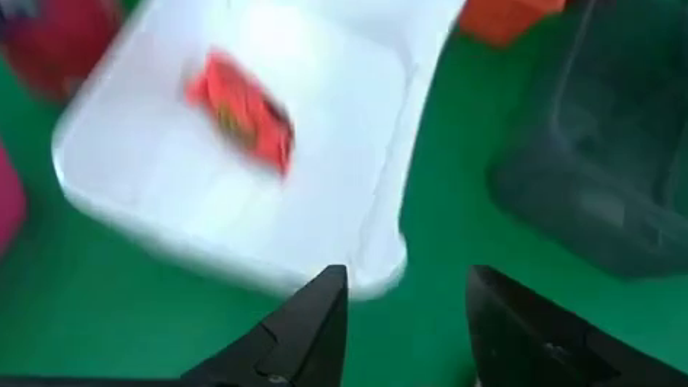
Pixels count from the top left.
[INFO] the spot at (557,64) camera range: 0.262 m.
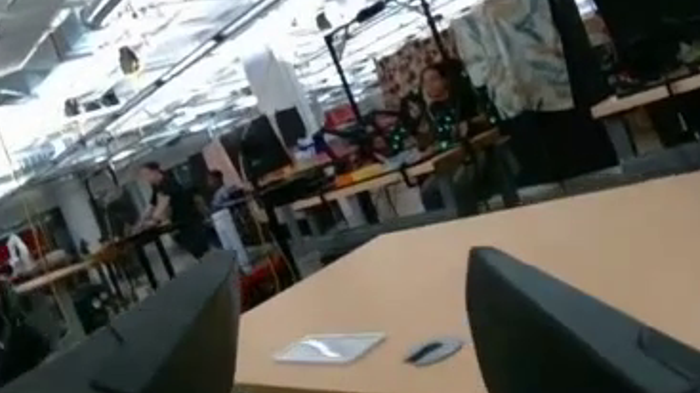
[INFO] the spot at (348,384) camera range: 0.764 m.
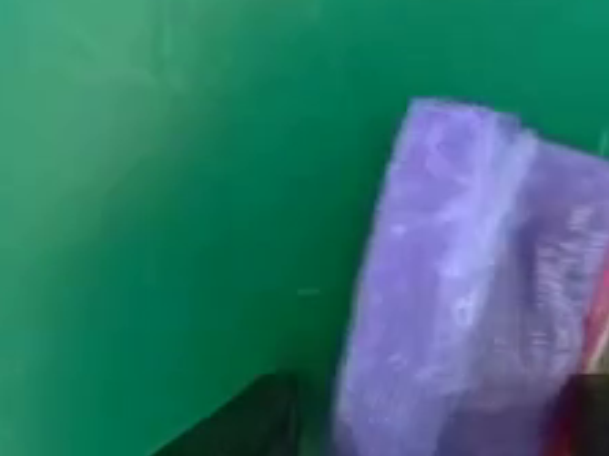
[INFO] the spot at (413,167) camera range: 0.097 m.
